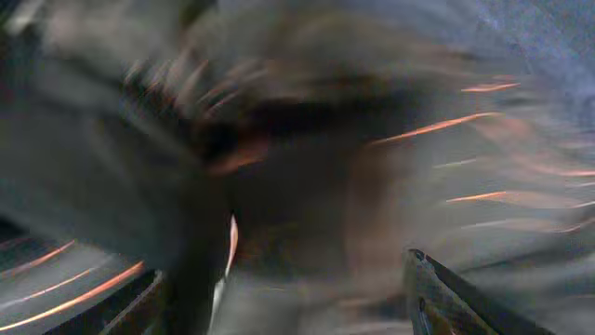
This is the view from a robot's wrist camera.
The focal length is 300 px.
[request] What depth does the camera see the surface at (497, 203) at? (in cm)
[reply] 16.4
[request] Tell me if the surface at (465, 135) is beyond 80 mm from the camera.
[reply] yep
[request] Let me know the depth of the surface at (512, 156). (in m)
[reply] 0.170
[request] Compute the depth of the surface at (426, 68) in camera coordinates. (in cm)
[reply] 16.9
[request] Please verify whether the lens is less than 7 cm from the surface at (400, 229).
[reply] nope
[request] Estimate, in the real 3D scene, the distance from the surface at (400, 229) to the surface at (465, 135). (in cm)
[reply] 6.4
